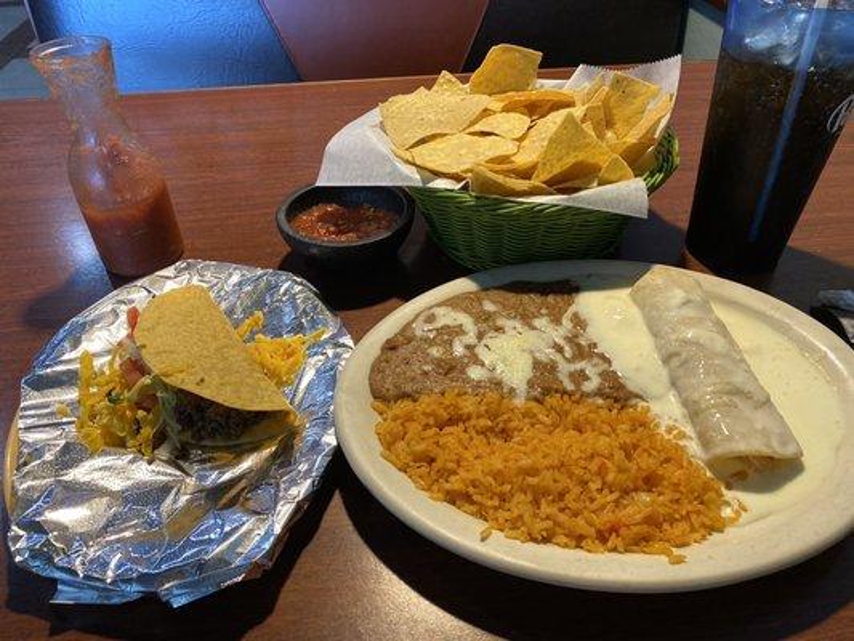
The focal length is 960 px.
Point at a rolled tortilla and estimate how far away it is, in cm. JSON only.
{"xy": [710, 370], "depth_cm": 62.1}
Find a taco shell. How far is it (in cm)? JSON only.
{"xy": [202, 351], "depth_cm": 62.5}
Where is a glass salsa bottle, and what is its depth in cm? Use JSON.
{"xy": [109, 161], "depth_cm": 71.8}
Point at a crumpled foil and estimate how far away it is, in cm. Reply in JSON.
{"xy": [169, 494], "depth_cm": 58.2}
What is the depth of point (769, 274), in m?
0.744
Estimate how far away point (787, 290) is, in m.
0.728
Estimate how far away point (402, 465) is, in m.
0.576
